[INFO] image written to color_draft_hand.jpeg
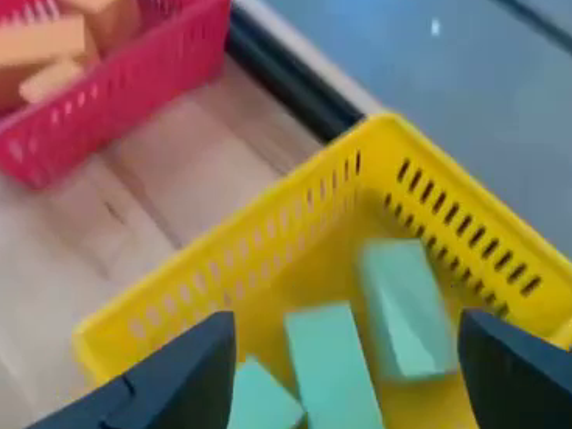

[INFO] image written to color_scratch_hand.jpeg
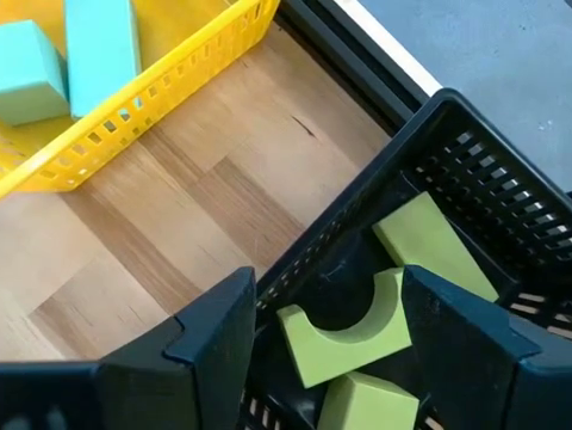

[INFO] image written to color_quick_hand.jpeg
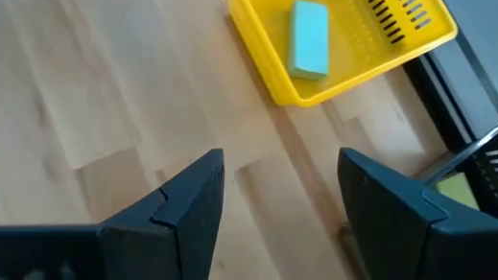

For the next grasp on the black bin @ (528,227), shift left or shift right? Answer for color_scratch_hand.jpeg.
In the photo, the black bin @ (528,227) is found to the right of the gripper.
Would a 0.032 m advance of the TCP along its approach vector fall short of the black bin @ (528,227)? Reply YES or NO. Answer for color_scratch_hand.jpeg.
YES
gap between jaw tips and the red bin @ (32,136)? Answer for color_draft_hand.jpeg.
Straight-line range from the fingertips to the red bin @ (32,136): 0.194 m.
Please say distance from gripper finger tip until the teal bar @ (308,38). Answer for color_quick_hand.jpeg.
The distance from the fingertips to the teal bar @ (308,38) is 0.156 m.
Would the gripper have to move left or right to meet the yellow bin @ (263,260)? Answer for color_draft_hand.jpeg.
With respect to the fingers, the yellow bin @ (263,260) is located on the left.
